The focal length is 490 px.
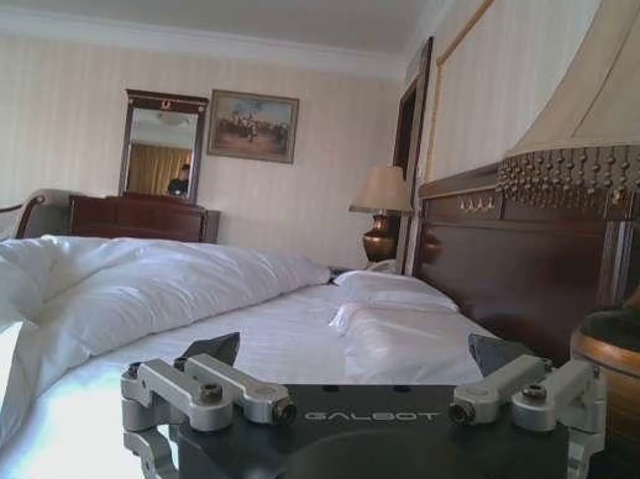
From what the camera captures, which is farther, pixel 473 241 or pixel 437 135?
pixel 437 135

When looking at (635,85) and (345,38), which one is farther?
(345,38)

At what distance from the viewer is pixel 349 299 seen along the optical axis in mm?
2165

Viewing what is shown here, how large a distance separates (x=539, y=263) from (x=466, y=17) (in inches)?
68.09

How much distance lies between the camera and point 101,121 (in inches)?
176.39

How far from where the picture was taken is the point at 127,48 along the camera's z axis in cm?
445.1

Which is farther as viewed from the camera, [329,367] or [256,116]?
[256,116]

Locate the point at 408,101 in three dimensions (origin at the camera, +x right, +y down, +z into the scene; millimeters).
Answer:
(762, -1189, 4136)

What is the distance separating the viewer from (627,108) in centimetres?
42.0

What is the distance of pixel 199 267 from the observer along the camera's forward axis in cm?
156.0

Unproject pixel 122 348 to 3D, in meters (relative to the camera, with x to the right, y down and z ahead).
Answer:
(-0.462, 0.257, 1.147)

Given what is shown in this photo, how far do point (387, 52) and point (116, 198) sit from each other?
2.702 metres

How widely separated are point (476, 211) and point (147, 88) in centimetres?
367.7

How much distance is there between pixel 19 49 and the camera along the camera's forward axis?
4.449 meters

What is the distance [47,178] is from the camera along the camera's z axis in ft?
14.770

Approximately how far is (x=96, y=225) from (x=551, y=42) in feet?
12.122

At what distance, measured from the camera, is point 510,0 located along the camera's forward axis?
1820 millimetres

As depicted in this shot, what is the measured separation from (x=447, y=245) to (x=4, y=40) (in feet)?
14.923

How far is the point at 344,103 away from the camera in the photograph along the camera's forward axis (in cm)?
447.1

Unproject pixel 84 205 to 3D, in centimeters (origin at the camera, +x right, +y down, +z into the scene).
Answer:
(-195.3, -28.3, 404.6)

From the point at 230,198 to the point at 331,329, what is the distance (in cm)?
310.4

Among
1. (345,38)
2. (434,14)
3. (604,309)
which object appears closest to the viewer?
(604,309)

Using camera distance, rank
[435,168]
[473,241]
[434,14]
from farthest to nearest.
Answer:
1. [434,14]
2. [435,168]
3. [473,241]
